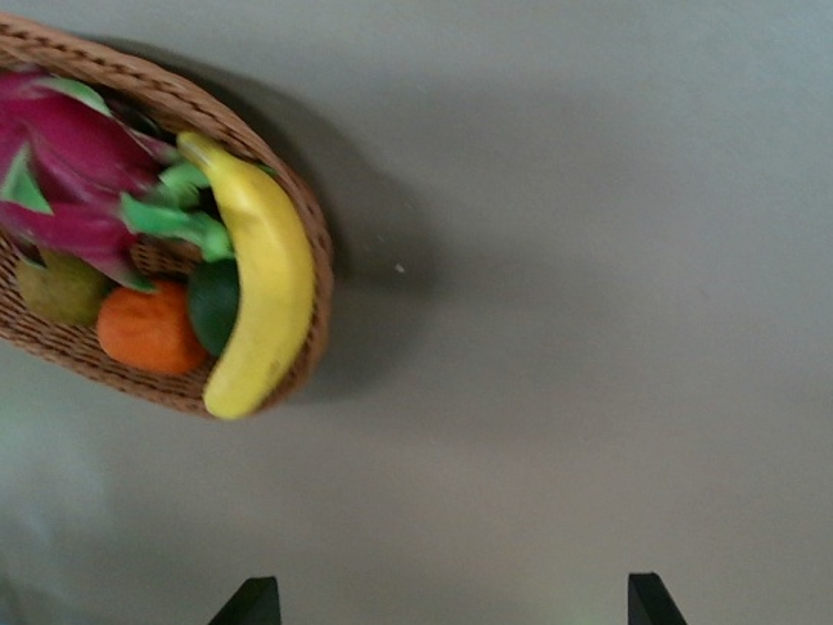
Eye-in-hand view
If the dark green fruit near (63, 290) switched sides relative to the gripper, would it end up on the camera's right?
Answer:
yes
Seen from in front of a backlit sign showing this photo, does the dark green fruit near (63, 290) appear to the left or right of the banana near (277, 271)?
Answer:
left
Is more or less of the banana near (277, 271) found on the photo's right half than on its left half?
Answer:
less
